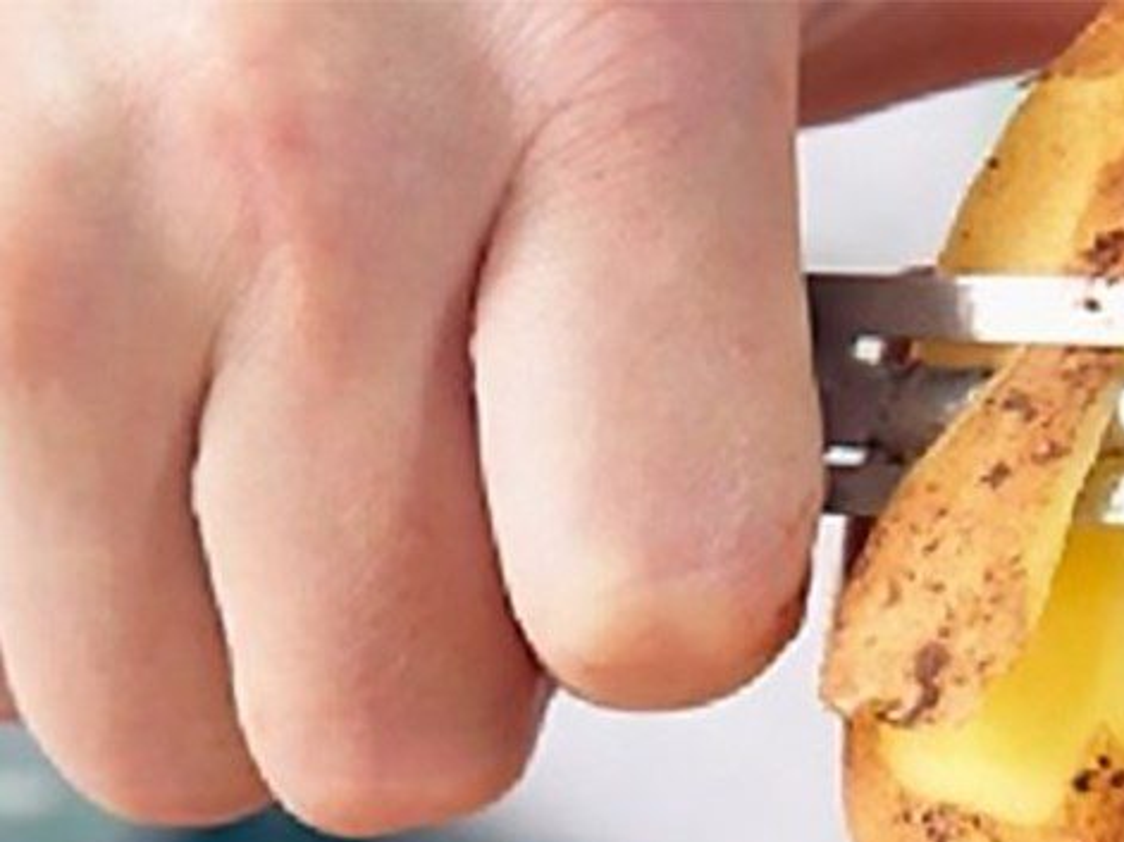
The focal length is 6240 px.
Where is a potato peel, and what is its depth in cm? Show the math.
Position in the image: (962, 554)
Endpoints: (872, 712), (1082, 354)
Span in the image = √((1082 - 872)² + (712 - 354)²) = 415 px
Actual span ≈ 3.1 cm
Distance = focal length · actual span / span in the image = 6240 · 3.1 / 415 = 46.6 cm
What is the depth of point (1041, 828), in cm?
47.6
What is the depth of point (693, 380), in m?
0.489
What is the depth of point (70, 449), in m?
0.507
